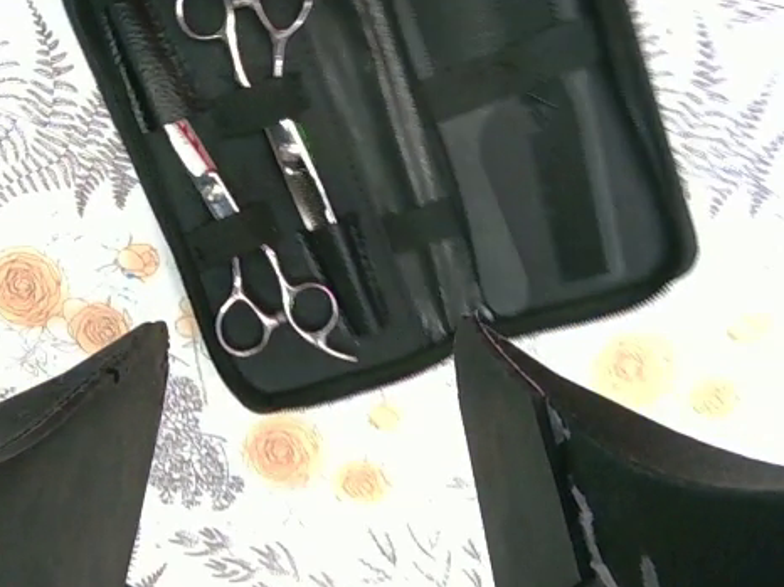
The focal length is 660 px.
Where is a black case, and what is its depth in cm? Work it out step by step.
Location: (482, 126)
Opposite edges: (136, 166), (626, 13)
Size in pixels = √((626 - 136)² + (166 - 13)²) = 513 px
Actual size ≈ 20.9 cm
Depth = focal length · actual size / size in pixels = 660 · 20.9 / 513 = 26.9 cm
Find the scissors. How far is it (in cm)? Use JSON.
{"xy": [194, 157], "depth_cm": 28.5}
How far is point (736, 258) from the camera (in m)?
0.30
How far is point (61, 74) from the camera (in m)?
0.29
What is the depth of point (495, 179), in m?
0.28
